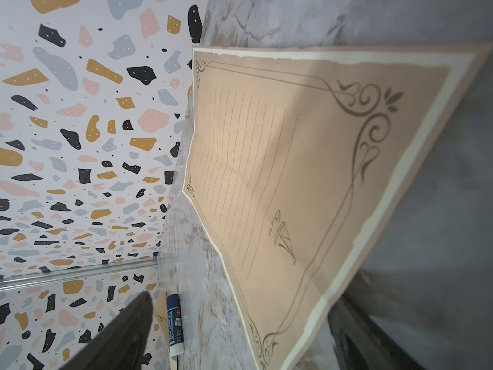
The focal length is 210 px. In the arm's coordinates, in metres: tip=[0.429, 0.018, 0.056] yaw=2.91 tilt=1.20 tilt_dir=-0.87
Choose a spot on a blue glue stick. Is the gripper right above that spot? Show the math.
Blue glue stick: at (173, 301)
Where the gripper would land: (304, 286)
Offset right in the image: about -0.383 m
Offset up in the image: about -0.137 m
Image right, in the arm's axes = (cos(yaw), sin(yaw)) = (cos(2.91), sin(2.91)) = (-0.973, 0.230)
Image up, in the arm's axes = (-sin(yaw), cos(yaw)) = (-0.230, -0.973)
Move = offset right * image right + offset up * image up = -0.383 * (-0.973, 0.230) + (-0.137) * (-0.230, -0.973) = (0.404, 0.045) m
New position = tip + move = (0.429, 0.018) + (0.404, 0.045) = (0.833, 0.063) m
Distance to move = sqrt(0.404^2 + 0.045^2) = 0.406 m
Lined up (within 0.02 m)? 0.406 >= 0.02, so no
